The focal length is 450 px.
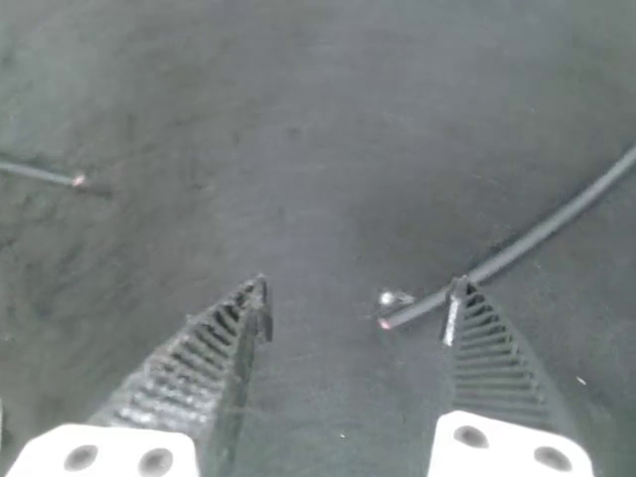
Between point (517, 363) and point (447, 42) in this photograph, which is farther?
point (447, 42)

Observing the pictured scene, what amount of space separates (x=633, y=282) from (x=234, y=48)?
0.533 ft

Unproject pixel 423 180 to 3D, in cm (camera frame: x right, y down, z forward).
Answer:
(3.9, -1.8, 16.0)

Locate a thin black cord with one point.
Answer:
(397, 316)

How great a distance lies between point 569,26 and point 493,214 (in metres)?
0.070

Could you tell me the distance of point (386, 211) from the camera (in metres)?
0.161

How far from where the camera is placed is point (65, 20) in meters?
0.170

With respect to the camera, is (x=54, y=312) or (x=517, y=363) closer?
(x=517, y=363)

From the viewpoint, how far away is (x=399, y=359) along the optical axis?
16.2cm

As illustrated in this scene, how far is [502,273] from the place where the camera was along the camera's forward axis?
0.159m

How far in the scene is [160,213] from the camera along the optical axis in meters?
0.168

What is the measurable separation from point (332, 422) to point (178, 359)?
8.9cm

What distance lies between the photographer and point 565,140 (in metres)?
0.156

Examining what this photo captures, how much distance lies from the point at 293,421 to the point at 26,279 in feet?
0.378

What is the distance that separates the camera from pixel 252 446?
0.167 metres

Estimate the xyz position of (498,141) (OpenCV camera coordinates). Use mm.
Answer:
(65, -31, 158)

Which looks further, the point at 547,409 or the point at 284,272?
the point at 284,272

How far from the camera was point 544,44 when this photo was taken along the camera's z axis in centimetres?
15.6
